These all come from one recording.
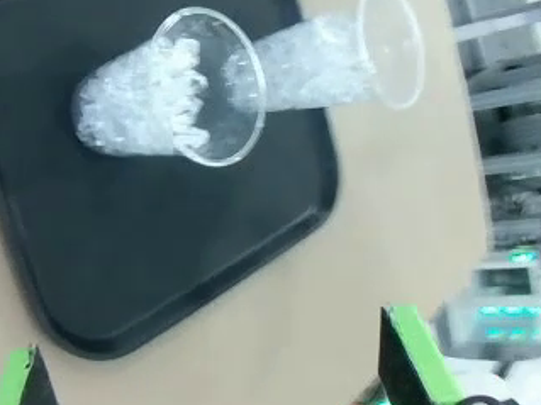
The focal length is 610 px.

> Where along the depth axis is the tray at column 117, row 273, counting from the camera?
~41.6 cm.
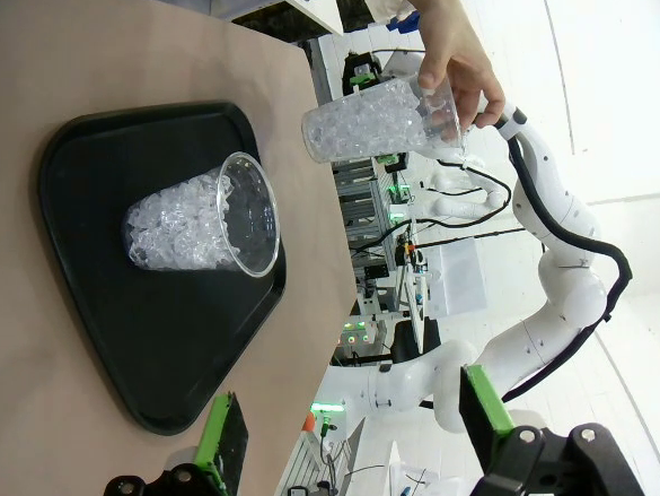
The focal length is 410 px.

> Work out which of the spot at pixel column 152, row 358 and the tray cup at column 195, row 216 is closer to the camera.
The tray cup at column 195, row 216.
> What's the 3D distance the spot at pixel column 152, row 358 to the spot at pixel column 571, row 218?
~62.3 cm.
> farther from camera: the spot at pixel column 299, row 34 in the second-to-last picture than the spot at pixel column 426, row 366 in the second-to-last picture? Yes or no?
Yes.
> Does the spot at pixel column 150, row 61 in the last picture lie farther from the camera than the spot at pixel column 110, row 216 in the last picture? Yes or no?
Yes.
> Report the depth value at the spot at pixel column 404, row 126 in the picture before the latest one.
~72.9 cm.
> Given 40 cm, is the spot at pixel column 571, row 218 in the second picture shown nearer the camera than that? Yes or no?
No.
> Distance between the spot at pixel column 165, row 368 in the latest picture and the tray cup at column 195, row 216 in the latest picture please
~14.9 cm.
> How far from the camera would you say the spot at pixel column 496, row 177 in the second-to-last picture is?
~254.3 cm.
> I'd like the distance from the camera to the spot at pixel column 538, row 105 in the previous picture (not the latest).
~275.0 cm.
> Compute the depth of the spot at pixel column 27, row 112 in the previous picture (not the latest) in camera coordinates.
~36.6 cm.
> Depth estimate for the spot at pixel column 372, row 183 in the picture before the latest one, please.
~66.8 cm.
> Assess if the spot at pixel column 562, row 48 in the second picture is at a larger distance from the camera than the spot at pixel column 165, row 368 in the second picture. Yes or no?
Yes.
